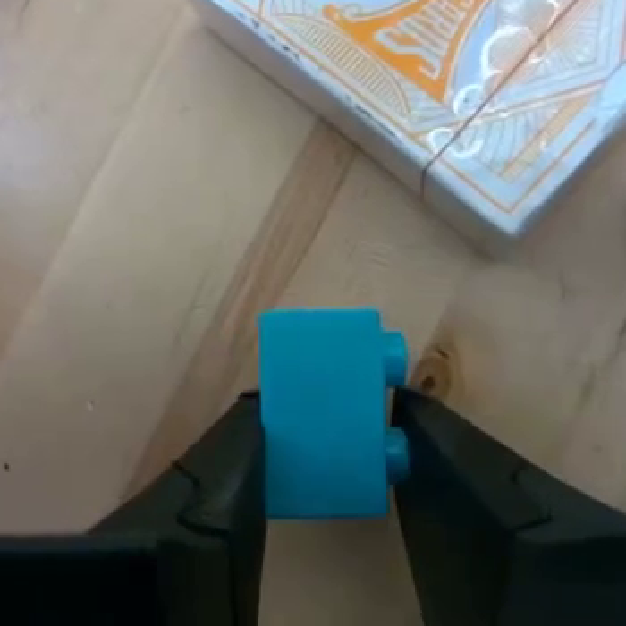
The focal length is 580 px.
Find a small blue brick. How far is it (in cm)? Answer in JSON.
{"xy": [324, 410], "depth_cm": 8.8}
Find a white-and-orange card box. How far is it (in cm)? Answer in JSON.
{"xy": [469, 74], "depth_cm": 10.3}
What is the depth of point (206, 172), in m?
0.133
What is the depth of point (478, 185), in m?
0.100
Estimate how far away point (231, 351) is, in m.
0.126
